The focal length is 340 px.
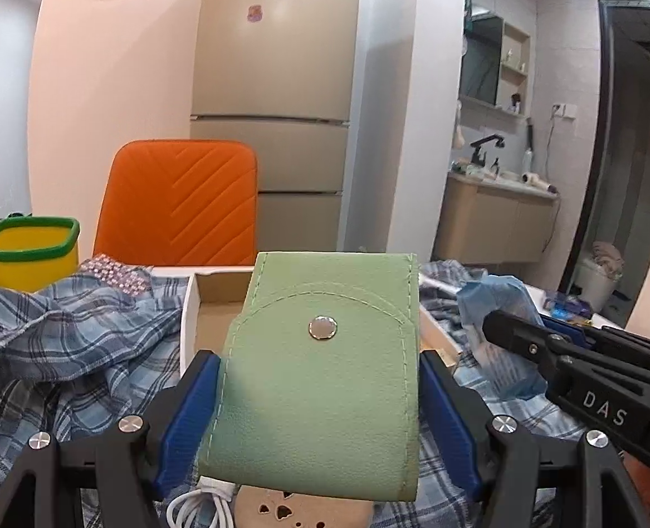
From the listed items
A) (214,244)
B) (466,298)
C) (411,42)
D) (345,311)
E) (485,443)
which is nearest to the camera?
(485,443)

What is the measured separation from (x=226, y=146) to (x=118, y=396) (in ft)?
1.751

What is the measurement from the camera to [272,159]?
1060mm

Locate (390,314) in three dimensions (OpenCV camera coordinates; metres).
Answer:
(0.023, 0.018, 0.119)

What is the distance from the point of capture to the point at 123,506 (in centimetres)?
4.5

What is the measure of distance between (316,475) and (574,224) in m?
2.138

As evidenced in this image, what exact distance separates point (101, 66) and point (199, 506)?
1.711 meters

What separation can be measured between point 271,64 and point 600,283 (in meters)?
2.353

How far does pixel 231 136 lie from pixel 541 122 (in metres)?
1.931

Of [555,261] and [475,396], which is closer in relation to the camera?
[475,396]

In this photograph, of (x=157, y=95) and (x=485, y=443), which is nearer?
(x=485, y=443)

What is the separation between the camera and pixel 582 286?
190.0cm

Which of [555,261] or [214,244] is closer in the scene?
[214,244]

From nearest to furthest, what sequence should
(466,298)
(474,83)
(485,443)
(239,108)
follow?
(485,443), (466,298), (239,108), (474,83)

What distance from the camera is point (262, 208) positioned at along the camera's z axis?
3.664 feet

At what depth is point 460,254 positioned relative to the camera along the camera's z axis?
5.015 ft

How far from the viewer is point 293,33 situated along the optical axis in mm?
907

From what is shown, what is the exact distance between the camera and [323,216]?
1.192 meters

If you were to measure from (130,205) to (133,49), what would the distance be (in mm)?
1088

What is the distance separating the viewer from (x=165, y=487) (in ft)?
0.198

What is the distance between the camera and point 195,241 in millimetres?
649

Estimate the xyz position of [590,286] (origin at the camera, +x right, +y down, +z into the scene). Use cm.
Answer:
(184.7, 15.0, 185.5)

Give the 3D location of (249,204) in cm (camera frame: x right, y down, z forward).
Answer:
(-14.3, -11.2, 63.1)
